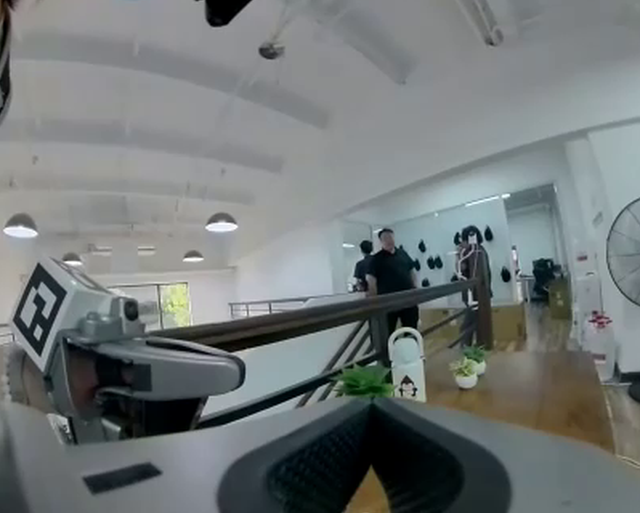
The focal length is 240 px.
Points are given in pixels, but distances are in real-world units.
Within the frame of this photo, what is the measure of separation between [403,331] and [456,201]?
13.153 ft

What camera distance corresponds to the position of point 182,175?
4.158 meters

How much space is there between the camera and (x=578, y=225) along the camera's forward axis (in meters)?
2.040

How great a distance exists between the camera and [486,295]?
1866 millimetres

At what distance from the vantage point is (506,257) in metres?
3.093

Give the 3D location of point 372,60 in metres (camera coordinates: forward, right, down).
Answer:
(2.254, 0.487, -2.212)

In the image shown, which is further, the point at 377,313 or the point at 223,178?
the point at 223,178

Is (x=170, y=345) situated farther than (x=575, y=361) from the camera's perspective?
No

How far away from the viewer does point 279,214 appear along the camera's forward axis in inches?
191.39

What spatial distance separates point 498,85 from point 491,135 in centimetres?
57.8

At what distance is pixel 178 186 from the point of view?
438.2 centimetres

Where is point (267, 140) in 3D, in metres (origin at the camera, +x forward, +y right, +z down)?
(3.775, -0.895, -1.867)

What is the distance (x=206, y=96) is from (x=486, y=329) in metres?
4.108

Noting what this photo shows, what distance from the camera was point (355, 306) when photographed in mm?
841

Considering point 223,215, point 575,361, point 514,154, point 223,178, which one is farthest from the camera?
point 223,178

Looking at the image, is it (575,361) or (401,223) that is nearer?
(575,361)

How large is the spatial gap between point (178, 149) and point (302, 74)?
2232mm

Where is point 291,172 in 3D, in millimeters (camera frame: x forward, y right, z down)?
(4578, -577, -1606)

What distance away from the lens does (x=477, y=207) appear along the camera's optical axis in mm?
3513

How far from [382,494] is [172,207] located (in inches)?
234.64

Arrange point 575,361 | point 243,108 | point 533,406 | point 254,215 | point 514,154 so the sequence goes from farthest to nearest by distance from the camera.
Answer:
point 254,215
point 243,108
point 514,154
point 575,361
point 533,406

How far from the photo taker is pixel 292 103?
3.093m

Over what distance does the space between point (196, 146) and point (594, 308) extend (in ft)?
18.922
